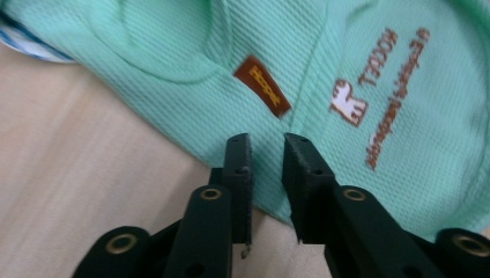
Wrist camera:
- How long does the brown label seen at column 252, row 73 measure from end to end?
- I'd guess 25 millimeters.
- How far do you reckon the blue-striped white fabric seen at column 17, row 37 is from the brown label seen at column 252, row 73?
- Approximately 93 millimeters.
